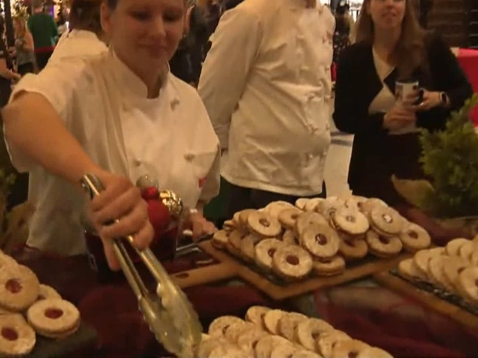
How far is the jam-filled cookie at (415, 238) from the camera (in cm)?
138.1
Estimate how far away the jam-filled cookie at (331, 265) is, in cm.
122.9
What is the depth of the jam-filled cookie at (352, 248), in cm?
131.0
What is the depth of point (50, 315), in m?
0.959
